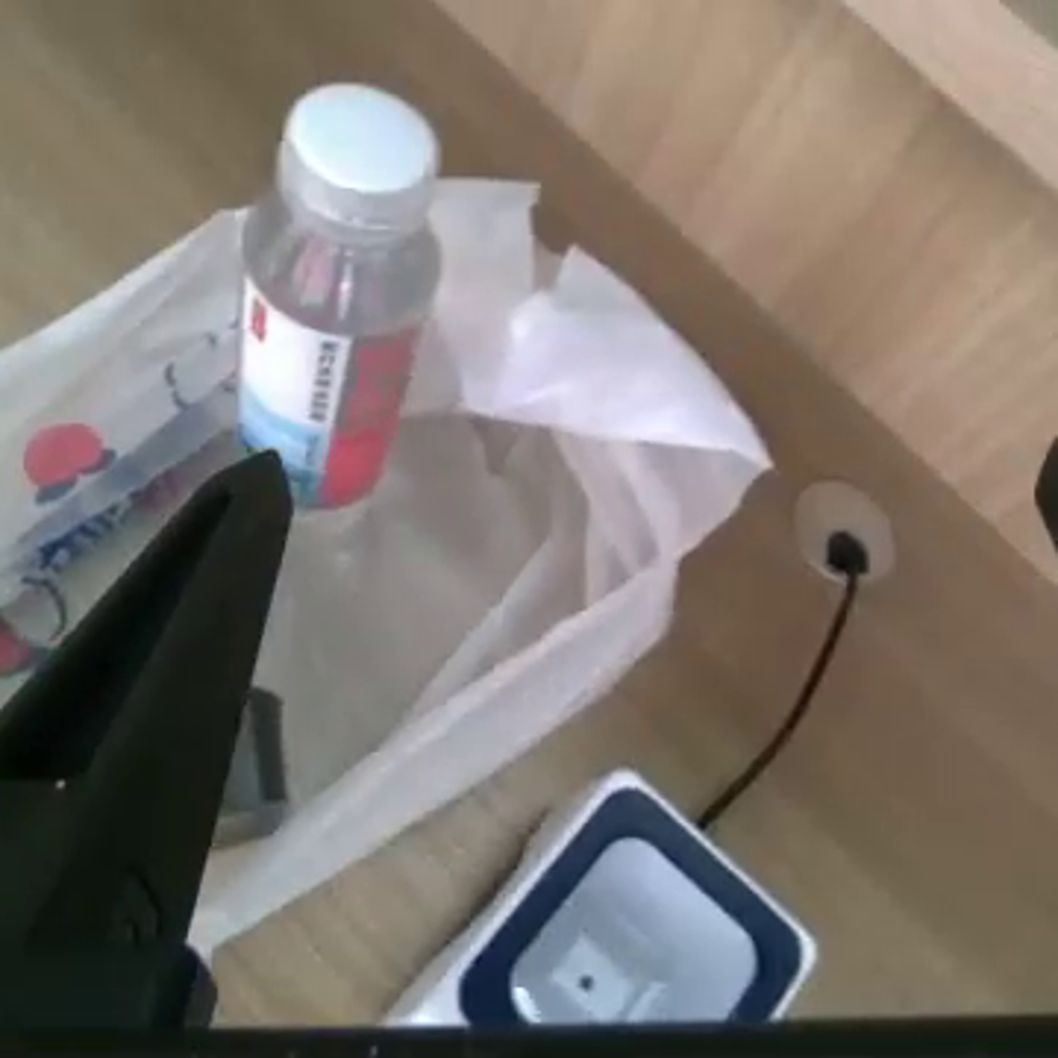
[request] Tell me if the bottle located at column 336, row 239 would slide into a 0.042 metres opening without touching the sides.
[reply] Nope.
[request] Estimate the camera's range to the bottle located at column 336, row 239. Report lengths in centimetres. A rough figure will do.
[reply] The depth is 26 centimetres.
